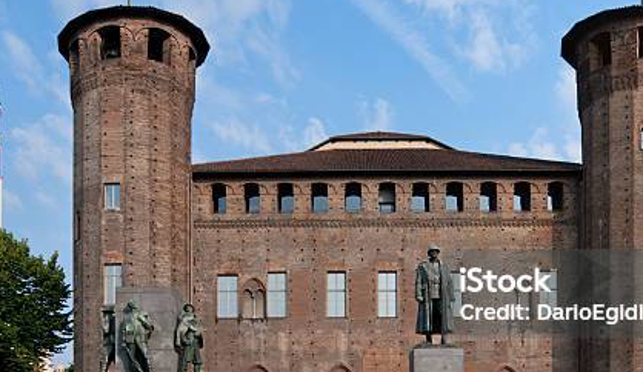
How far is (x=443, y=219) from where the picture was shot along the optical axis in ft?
147

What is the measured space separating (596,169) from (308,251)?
1334 centimetres

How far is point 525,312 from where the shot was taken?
1738 inches

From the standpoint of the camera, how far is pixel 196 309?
44203mm

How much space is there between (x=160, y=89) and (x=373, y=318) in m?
13.8

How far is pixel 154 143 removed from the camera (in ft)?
140

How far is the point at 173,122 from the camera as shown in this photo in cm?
4385

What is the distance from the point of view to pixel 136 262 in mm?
41379

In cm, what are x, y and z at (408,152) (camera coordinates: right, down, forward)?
(435, -165, 4938)

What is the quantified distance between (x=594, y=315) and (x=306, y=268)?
12.9 metres

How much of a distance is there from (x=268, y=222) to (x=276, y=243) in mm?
1039

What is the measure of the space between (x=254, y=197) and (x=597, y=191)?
50.9 ft

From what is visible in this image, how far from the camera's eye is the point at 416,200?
1803 inches

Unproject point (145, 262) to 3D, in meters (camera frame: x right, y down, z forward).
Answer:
(-7.33, 3.17, 41.40)

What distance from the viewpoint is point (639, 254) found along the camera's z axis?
4122 centimetres

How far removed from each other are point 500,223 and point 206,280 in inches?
533

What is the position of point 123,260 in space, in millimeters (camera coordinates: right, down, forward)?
(-8212, 3106, 41367)

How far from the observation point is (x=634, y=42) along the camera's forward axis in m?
42.7
